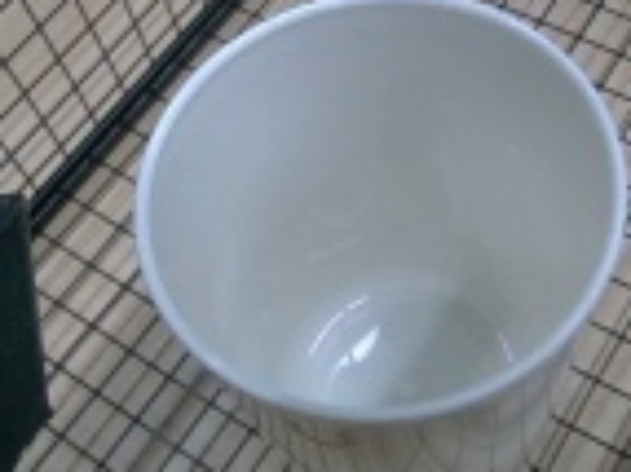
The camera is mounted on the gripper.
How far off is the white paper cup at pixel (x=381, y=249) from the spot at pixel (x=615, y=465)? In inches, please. 3.0in
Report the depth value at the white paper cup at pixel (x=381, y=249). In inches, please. 9.2in
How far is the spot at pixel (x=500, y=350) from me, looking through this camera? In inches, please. 9.4in
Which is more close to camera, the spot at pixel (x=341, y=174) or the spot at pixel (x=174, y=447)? the spot at pixel (x=341, y=174)
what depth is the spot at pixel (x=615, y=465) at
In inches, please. 8.9in
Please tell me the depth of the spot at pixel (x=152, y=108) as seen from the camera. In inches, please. 11.4in
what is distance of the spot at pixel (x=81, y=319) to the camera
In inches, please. 10.3in
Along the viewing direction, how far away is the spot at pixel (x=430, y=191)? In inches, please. 8.3in
